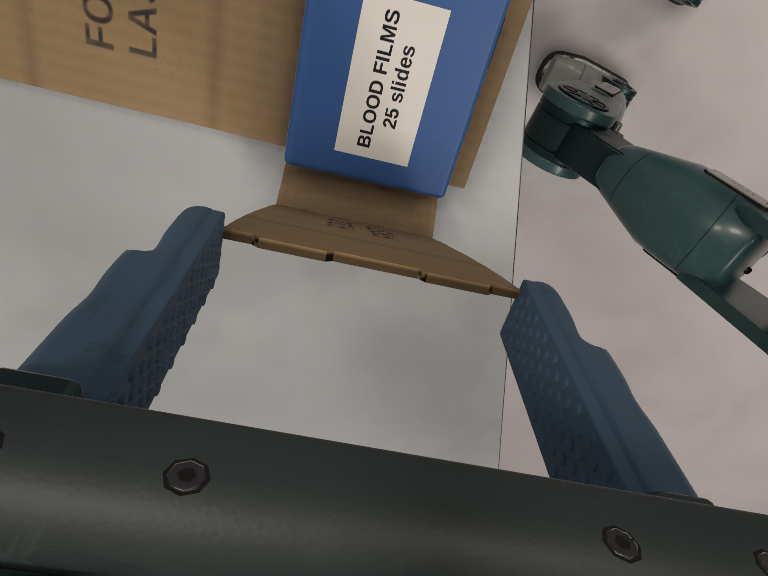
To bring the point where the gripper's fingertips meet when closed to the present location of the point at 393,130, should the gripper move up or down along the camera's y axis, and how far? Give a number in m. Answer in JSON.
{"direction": "up", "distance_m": 0.070}

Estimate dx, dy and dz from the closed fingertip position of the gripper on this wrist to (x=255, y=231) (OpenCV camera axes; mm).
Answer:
(-32, -12, -6)

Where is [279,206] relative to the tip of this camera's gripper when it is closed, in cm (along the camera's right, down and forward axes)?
(-4.7, -3.6, 10.4)

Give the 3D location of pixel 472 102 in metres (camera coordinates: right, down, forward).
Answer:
(0.040, -0.084, 0.242)

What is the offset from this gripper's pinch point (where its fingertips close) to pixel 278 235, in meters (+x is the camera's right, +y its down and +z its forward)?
(-0.026, -0.011, -0.003)

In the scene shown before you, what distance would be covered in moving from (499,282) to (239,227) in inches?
2.98

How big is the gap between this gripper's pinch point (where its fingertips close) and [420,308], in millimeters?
204

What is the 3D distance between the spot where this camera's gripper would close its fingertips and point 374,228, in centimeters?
10.2

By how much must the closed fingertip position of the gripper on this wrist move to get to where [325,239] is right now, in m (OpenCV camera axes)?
(-0.014, -0.011, 0.009)

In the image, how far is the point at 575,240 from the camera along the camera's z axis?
1.35m

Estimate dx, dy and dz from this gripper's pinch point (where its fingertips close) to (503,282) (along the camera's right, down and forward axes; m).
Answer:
(0.039, 0.002, 0.006)

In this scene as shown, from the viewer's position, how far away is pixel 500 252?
1.075 feet

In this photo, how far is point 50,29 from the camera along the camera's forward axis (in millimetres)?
256

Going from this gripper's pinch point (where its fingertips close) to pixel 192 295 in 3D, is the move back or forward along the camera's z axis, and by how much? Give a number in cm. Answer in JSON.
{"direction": "back", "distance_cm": 3.3}

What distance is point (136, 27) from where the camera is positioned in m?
0.26

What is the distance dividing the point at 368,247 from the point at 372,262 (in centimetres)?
1.9

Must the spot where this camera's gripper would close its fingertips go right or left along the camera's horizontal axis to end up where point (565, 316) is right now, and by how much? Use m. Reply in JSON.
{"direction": "right", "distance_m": 0.050}

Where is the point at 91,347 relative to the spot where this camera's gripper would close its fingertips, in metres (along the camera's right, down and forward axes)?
(-0.043, 0.013, -0.067)

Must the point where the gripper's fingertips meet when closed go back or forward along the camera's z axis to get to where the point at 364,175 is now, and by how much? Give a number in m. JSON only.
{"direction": "forward", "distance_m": 0.110}

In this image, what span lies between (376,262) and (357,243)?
23 millimetres
